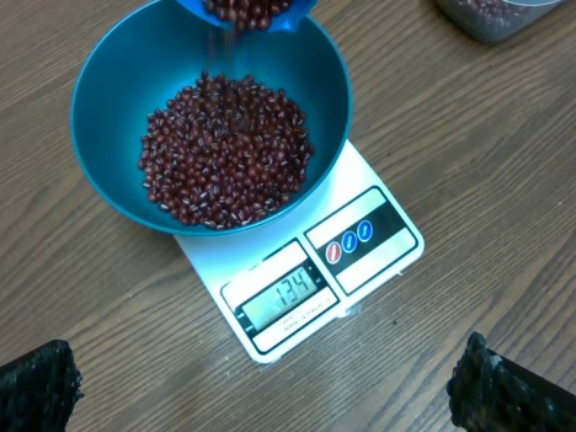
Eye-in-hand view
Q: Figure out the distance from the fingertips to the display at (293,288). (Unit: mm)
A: Close to 195 mm.
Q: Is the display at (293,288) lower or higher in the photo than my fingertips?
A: In the photo, the display at (293,288) appears higher than the fingertips.
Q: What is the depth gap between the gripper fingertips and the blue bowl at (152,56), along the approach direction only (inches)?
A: Roughly 9.3 in.
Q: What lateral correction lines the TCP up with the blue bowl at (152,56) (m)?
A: 0.086 m to the left.
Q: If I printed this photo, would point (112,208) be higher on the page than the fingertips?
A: Yes.
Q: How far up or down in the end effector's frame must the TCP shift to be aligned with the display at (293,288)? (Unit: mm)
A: It's 98 mm down in the gripper's frame.
